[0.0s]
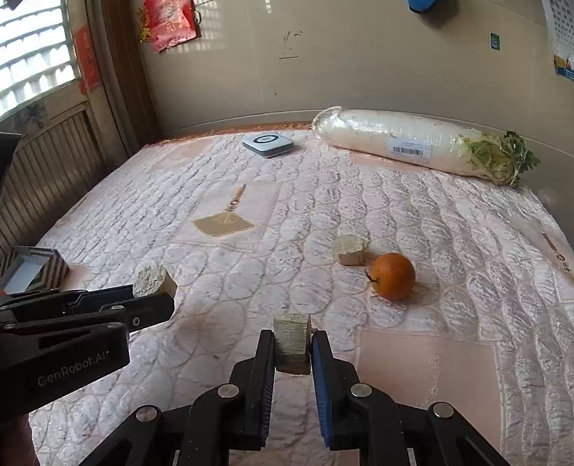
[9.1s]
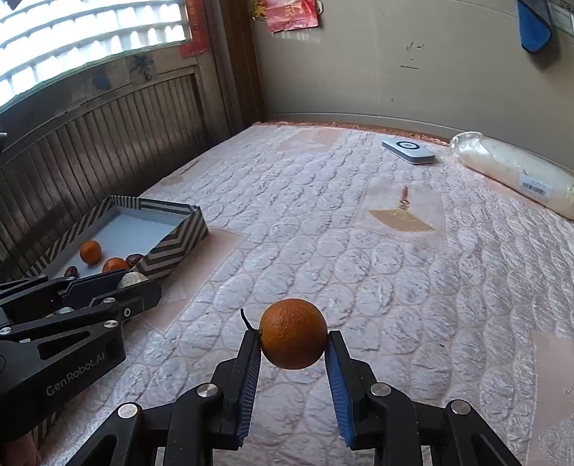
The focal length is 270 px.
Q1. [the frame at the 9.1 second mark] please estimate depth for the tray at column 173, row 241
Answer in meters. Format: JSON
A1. {"value_m": 0.25}

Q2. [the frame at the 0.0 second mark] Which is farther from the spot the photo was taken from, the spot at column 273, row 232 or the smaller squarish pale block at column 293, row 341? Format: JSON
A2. {"value": "spot at column 273, row 232"}

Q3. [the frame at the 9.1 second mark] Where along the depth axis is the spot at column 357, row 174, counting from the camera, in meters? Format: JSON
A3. {"value_m": 0.38}

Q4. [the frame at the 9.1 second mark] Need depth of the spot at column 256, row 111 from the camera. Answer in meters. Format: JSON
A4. {"value_m": 0.82}

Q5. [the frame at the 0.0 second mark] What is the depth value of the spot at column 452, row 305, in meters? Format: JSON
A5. {"value_m": 0.16}

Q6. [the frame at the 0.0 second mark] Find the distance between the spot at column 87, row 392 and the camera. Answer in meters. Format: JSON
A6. {"value_m": 0.14}

